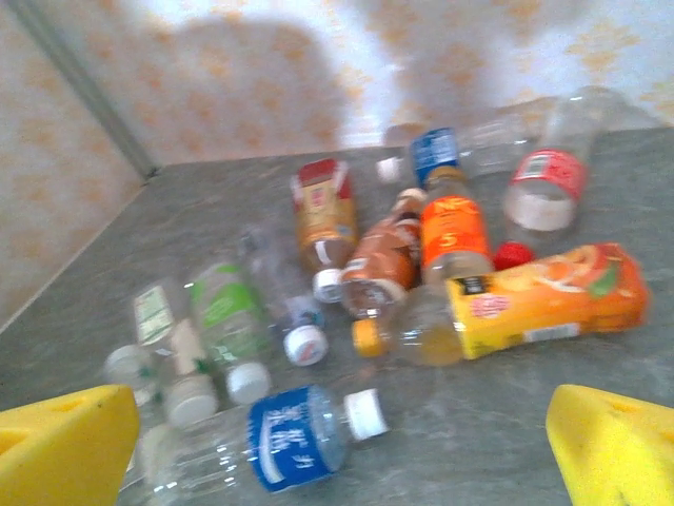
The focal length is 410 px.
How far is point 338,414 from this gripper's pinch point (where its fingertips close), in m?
0.20

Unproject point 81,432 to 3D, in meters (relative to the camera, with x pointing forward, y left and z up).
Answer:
(0.075, 0.048, -0.034)

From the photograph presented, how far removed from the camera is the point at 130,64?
2.221 ft

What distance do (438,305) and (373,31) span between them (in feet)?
1.18

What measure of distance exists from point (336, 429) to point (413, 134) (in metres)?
0.42

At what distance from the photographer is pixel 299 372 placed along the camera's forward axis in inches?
14.54

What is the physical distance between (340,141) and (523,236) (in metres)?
0.33

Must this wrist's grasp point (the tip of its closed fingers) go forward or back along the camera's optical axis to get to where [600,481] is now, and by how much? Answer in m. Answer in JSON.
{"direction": "back", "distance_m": 0.017}

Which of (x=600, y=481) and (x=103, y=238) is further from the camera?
(x=103, y=238)

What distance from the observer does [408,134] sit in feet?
1.88

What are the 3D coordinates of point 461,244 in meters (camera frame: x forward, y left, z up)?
(0.336, -0.098, 0.004)

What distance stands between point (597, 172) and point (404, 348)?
295 millimetres

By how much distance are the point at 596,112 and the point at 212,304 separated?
462mm

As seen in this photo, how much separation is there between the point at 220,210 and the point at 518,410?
0.48 metres

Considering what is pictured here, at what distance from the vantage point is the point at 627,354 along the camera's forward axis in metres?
0.29

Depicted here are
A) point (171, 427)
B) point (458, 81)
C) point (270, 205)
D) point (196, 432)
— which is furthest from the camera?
point (270, 205)

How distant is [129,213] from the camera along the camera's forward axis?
2.316 ft

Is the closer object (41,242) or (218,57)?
(218,57)

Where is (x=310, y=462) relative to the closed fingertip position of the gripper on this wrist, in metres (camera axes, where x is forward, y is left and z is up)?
(0.169, 0.020, -0.101)

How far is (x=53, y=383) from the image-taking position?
463mm

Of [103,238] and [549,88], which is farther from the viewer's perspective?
[103,238]

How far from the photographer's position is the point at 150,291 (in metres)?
0.43

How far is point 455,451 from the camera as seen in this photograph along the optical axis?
28.4cm

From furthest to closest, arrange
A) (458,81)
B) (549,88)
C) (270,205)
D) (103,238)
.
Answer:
(103,238) → (270,205) → (458,81) → (549,88)

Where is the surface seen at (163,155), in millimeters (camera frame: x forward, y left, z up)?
(819, 355, 188)

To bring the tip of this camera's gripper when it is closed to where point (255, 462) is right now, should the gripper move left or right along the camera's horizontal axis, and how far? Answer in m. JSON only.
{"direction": "left", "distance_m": 0.056}

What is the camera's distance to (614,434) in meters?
0.07
